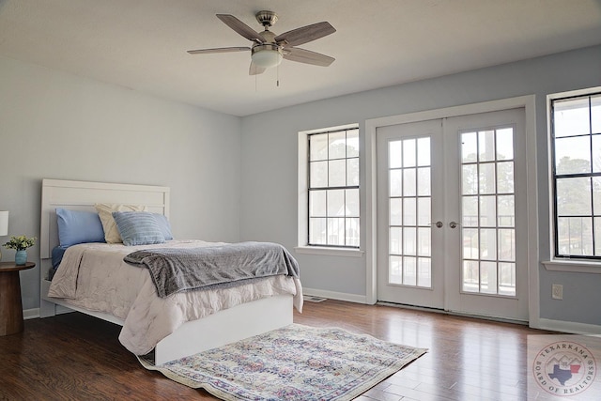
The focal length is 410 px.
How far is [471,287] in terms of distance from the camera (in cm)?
419

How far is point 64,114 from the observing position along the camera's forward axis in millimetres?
4250

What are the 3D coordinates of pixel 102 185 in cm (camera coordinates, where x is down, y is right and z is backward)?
(-16, -213, -447)

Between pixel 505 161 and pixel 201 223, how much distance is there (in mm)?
3724

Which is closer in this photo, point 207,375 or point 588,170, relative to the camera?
point 207,375

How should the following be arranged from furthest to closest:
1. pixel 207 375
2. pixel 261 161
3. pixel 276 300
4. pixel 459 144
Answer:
pixel 261 161 > pixel 459 144 > pixel 276 300 > pixel 207 375

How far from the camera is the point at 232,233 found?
6008 mm

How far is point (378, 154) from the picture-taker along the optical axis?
4.88 meters

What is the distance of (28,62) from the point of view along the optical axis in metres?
3.98

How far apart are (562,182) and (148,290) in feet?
11.9

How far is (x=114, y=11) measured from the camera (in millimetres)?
2994

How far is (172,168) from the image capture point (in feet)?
17.2

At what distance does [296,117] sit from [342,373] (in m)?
3.68

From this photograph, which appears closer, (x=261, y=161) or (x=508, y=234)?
(x=508, y=234)

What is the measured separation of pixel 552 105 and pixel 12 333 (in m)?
5.19

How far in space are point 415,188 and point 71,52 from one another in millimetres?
3649

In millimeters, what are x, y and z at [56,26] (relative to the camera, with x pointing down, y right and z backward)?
(-1361, -1910, -3250)

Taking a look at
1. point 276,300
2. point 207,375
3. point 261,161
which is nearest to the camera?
point 207,375

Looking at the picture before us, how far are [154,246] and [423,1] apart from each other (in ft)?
9.80

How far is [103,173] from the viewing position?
4.55m

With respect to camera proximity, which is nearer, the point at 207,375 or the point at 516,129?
the point at 207,375

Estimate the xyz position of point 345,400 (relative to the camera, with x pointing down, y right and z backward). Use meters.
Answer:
(1.08, 0.24, -2.23)

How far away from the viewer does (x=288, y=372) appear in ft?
8.65
